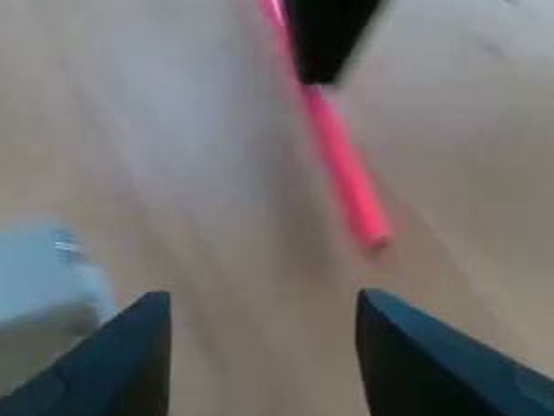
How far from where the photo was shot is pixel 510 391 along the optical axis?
7.1 cm

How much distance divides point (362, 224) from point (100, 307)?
7.3 cm

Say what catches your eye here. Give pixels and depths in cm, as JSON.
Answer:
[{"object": "pencil", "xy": [329, 156], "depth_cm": 17.7}]

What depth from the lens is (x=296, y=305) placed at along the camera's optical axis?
0.147 meters

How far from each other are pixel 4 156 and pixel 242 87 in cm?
8.3

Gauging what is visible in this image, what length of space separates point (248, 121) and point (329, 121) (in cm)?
2.5

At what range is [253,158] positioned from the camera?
0.180 m

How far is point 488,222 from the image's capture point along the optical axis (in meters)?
0.158

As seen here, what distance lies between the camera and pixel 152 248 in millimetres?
161

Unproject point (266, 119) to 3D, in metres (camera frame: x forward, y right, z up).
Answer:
(0.190, -0.004, 0.028)

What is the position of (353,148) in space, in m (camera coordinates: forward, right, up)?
(0.178, 0.022, 0.017)

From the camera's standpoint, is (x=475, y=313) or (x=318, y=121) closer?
(x=475, y=313)

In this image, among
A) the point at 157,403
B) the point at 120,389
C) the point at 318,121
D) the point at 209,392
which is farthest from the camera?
the point at 318,121

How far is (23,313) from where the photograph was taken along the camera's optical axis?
0.110 m

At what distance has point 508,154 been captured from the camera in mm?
172

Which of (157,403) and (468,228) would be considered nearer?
(157,403)

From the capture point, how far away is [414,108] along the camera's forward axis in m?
0.187

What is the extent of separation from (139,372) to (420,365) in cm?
3.7
